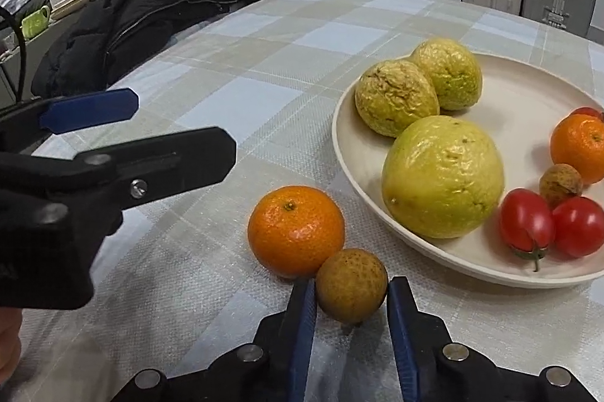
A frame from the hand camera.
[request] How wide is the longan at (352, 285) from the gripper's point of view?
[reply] Around 0.031 m.
